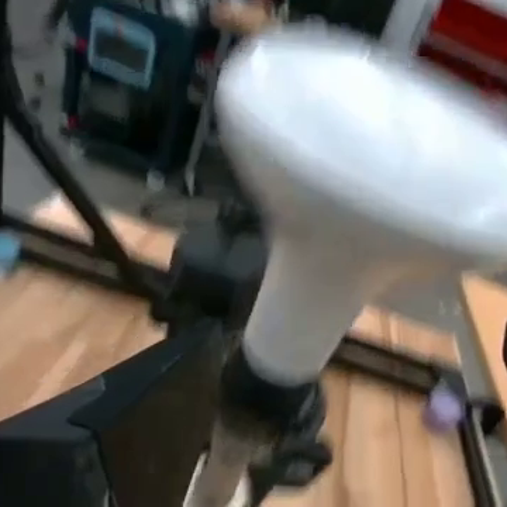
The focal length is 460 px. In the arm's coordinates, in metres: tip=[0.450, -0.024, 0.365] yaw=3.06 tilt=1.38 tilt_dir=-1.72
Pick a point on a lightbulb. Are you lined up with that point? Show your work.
Lightbulb: at (376, 168)
Spot straight below the gripper: (365, 332)
Offset right in the image ≈ -0.012 m, after correcting for the viewing angle (in raw pixels, the point is right of the landing spot)
Offset up in the image ≈ 0.008 m
Image right, in the arm's axes = (cos(yaw), sin(yaw)) = (cos(3.06), sin(3.06)) = (-0.997, 0.082)
Image up, in the arm's axes = (-sin(yaw), cos(yaw)) = (-0.082, -0.997)
Move = offset right × image right + offset up × image up = -0.012 × (-0.997, 0.082) + 0.008 × (-0.082, -0.997) = (0.011, -0.009) m
New position = tip + move = (0.450, -0.024) + (0.011, -0.009) = (0.461, -0.033) m
Length of the move = √(0.011² + (-0.009)²) = 0.014 m
Lined up (within 0.02 m)? 0.014 < 0.02, so yes
